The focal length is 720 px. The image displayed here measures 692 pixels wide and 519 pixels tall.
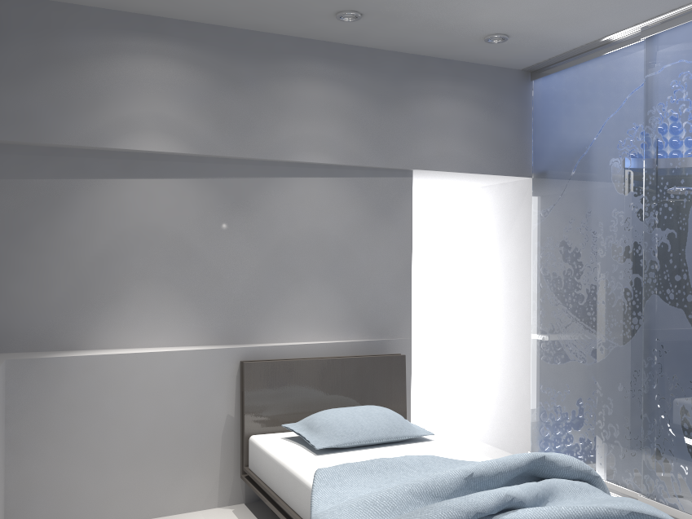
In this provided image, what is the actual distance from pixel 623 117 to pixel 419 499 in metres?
2.76

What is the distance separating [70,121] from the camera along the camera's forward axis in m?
3.80

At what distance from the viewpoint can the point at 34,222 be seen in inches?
150

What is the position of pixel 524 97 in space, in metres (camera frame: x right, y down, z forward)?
(1.25, -1.14, 5.10)

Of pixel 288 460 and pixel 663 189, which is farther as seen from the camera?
pixel 663 189

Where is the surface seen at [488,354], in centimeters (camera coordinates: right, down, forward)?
(110, 74, 559)

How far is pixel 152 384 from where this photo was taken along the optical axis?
3.87 metres

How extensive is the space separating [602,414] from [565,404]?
34 cm

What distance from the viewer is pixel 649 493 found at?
408 cm

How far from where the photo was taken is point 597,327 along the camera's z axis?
4496mm

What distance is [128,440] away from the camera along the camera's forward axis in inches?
150

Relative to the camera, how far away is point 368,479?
305cm

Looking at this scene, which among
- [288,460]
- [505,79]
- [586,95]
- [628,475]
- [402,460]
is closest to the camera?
[402,460]

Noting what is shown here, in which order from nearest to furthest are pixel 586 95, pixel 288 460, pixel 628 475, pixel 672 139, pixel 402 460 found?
pixel 402 460 < pixel 288 460 < pixel 672 139 < pixel 628 475 < pixel 586 95

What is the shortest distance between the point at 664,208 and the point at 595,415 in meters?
1.36

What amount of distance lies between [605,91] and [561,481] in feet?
8.46

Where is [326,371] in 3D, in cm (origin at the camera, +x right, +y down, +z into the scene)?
(-12, 66, 425)

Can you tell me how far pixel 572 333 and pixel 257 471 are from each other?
222 centimetres

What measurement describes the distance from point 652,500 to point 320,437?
6.32 feet

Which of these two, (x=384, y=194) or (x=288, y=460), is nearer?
(x=288, y=460)

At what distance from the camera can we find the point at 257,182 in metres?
4.32

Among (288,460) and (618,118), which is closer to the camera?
(288,460)

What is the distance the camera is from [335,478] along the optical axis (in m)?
3.01
